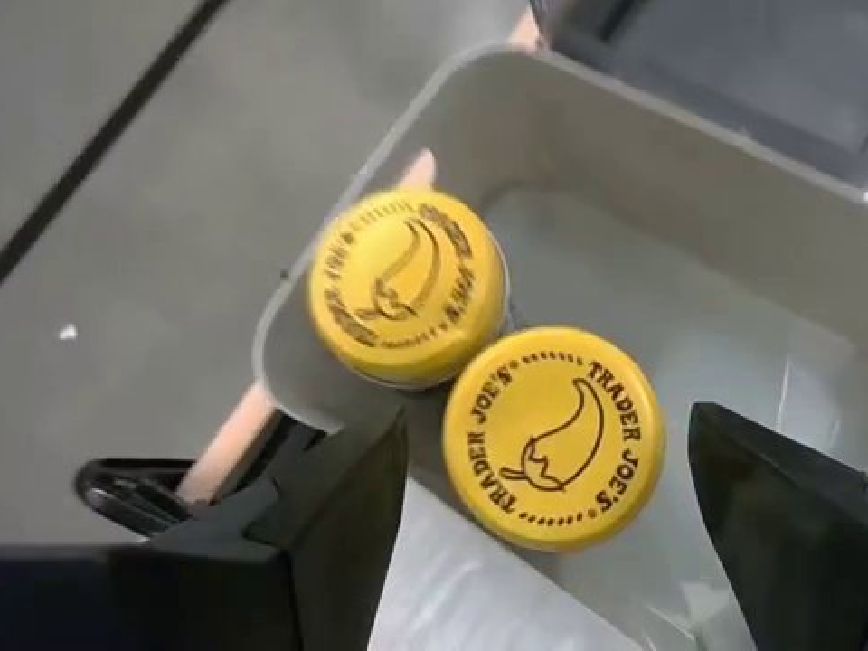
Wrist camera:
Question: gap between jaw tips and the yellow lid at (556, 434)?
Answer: 0.5 inches

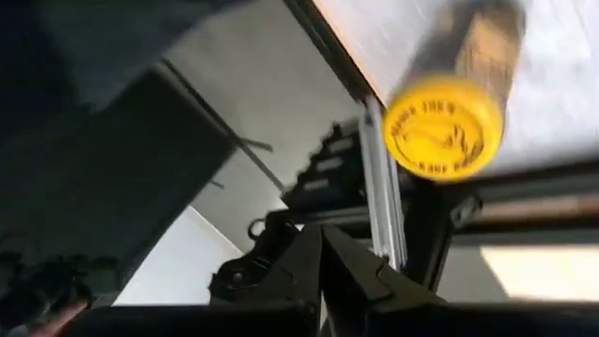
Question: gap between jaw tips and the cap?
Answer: 2.9 inches

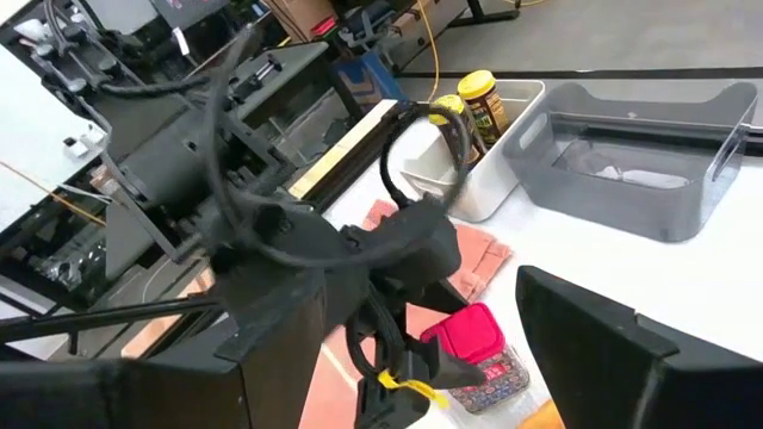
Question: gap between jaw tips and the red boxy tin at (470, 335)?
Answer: 8.6 inches

